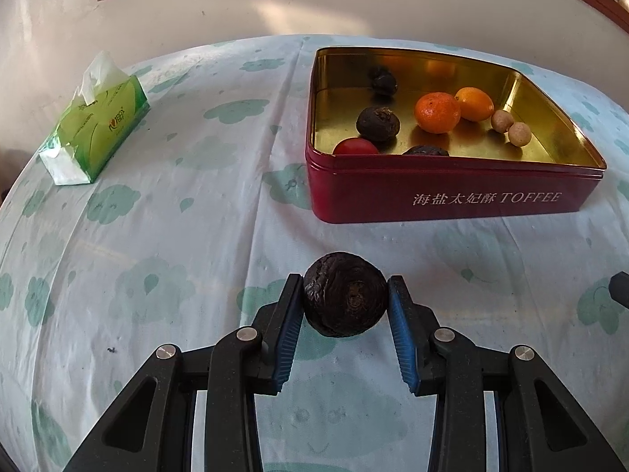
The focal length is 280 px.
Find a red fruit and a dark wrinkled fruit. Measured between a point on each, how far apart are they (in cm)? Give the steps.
Red fruit: pixel (354, 146), depth ~ 17.4 cm
Dark wrinkled fruit: pixel (344, 289), depth ~ 10.5 cm
Difference in the image plane ~ 7.2 cm
Depth difference = 17.4 - 10.5 = 6.9 cm
Distance = sqrt(difference in the image plane**2 + depth difference**2) = sqrt(7.2**2 + 6.9**2) = 10.0 cm
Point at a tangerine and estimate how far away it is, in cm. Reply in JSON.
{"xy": [436, 109], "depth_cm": 20.6}
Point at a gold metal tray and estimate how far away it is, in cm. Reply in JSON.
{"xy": [341, 92], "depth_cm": 27.3}
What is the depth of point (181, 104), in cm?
27.1
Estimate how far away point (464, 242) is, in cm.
16.0
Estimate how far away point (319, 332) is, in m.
0.11
